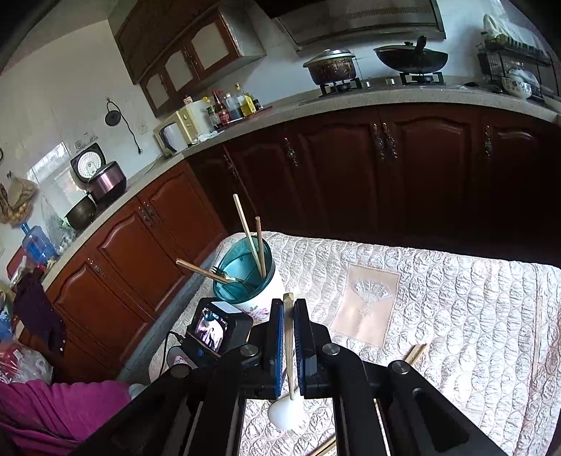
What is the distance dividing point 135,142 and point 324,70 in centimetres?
156.1

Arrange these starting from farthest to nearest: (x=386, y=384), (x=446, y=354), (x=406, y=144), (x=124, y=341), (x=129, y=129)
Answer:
1. (x=129, y=129)
2. (x=124, y=341)
3. (x=406, y=144)
4. (x=446, y=354)
5. (x=386, y=384)

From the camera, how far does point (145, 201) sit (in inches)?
45.50

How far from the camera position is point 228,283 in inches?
15.65

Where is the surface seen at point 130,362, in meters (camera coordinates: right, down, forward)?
(-1.003, 0.847, 1.019)

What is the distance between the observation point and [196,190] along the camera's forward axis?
1.455m

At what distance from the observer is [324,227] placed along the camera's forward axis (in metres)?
1.199

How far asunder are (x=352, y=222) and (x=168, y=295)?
1.222 meters

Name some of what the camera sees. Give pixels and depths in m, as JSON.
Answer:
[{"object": "speckled grey counter", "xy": [353, 101], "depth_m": 0.695}]

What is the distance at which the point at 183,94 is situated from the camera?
138.1 cm

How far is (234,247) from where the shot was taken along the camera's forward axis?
1.370 ft

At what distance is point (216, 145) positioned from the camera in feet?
3.838

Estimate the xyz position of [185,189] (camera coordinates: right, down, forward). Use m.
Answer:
(-0.630, -0.266, 1.381)

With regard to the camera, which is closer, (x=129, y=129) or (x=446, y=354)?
(x=446, y=354)

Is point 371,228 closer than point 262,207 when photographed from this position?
Yes

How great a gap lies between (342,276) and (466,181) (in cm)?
70.4

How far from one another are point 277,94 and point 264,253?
139.0cm

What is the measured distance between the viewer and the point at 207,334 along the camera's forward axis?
253 millimetres
